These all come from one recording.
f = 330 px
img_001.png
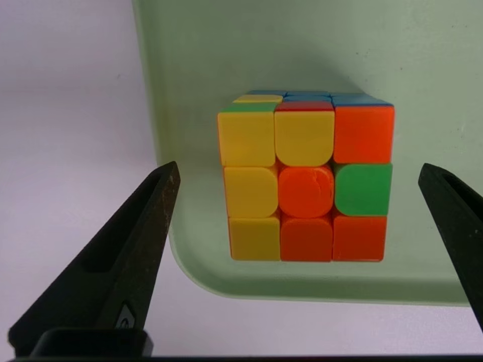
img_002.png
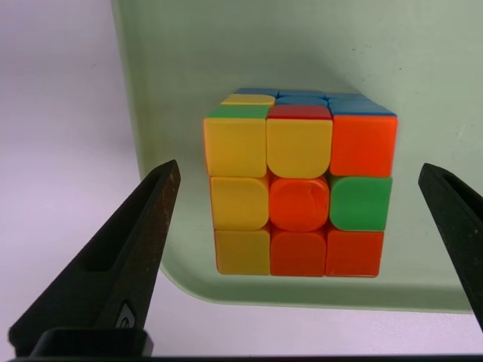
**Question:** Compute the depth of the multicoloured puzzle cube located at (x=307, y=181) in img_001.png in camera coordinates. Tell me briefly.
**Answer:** It's roughly 10.7 centimeters from the lens.

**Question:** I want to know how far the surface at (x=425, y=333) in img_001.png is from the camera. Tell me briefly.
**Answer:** Roughly 18.4 centimeters from the viewpoint.

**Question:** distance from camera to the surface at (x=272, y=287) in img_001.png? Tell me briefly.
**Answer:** Close to 18.4 centimeters.

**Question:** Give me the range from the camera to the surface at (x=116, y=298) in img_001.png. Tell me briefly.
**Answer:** Estimated at 7.5 centimeters.

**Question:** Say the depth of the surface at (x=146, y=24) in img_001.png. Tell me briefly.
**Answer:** Depth: 15.4 centimeters.

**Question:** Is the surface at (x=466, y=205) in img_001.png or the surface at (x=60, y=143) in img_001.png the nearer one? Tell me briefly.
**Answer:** The surface at (x=466, y=205) in img_001.png sits closer.

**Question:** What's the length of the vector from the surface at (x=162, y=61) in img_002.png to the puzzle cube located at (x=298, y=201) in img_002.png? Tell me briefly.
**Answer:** I get 9.0 centimeters.

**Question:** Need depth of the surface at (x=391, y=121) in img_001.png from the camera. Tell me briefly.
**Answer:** Maybe 9.6 centimeters.

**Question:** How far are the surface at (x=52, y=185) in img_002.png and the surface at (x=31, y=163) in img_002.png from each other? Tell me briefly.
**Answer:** Approximately 1.4 centimeters.

